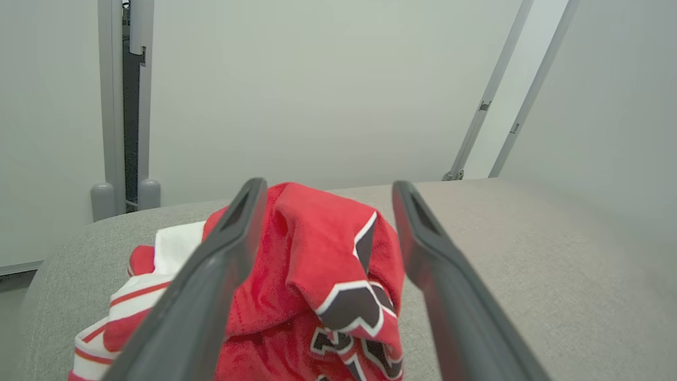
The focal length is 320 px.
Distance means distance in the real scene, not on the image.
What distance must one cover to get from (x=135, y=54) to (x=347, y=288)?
1.940 ft

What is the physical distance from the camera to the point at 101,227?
14.52 inches

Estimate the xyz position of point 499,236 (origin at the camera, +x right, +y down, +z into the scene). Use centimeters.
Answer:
(23.8, 6.8, 48.2)

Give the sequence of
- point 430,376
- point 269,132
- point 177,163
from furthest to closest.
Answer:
point 269,132, point 177,163, point 430,376

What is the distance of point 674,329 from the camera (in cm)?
39.4

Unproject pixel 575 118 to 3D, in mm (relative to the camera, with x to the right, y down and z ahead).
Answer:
(639, -195, 855)

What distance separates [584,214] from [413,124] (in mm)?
493

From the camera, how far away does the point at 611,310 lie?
39.2 centimetres

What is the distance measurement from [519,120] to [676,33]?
0.422 meters

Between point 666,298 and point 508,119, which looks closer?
point 666,298

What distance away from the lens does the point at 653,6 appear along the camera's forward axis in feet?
2.181

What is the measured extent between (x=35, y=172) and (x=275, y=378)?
61.7 cm

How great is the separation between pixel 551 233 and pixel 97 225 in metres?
0.660

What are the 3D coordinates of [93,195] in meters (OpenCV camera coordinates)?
(-0.465, 0.011, 0.588)

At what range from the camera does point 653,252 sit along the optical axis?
58.2cm

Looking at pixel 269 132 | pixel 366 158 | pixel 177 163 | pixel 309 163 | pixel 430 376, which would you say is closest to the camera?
pixel 430 376

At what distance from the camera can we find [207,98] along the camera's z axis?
61.3 centimetres

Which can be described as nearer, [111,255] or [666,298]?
[111,255]

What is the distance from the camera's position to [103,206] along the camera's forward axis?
0.605 meters

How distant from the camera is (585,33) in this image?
809mm

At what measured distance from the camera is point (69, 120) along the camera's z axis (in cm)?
50.5

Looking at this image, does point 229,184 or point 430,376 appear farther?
point 229,184

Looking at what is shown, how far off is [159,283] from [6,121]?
52.5cm
